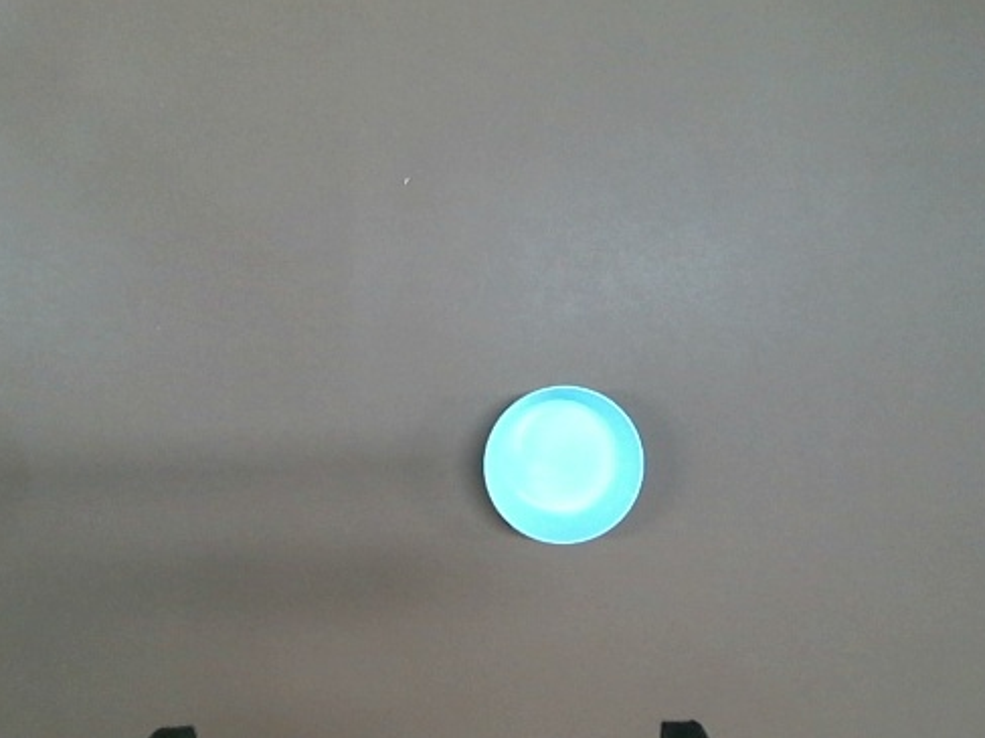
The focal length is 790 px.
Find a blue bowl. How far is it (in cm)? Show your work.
Position in the image: (565, 449)
Edges: (484, 465), (642, 465)
Apparent span = 642 - 484 = 158 px
Physical span ~ 12.2 cm
Distance from the camera = focal length * physical span / apparent span = 790 * 12.2 / 158 = 61.0 cm
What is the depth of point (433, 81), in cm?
59.5
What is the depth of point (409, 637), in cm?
65.4
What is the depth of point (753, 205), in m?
0.600
